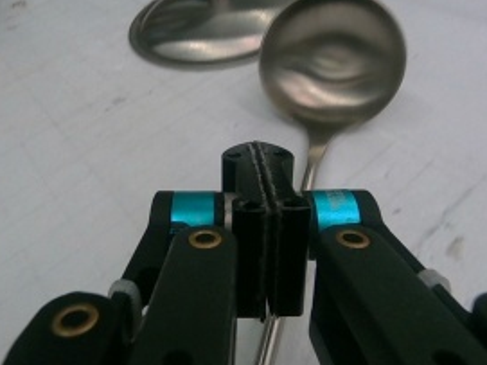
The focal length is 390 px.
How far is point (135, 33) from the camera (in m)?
0.308
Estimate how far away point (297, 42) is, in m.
0.197
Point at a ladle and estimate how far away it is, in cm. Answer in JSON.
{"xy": [333, 53], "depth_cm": 19.3}
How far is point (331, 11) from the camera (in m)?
0.188
